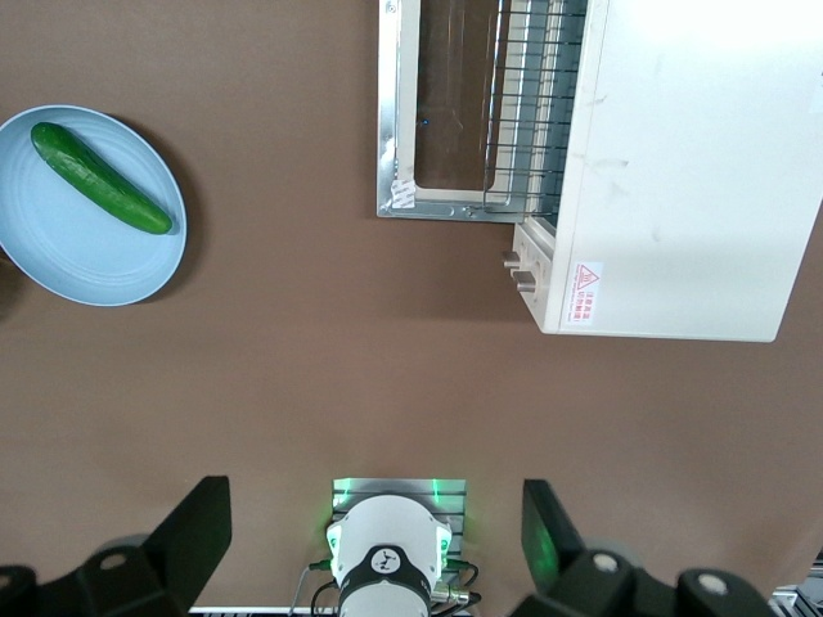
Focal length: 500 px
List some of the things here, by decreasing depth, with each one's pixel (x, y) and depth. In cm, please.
1. light blue plate: [62, 241], 58.4 cm
2. green cucumber: [70, 157], 52.1 cm
3. white toaster oven: [655, 167], 36.7 cm

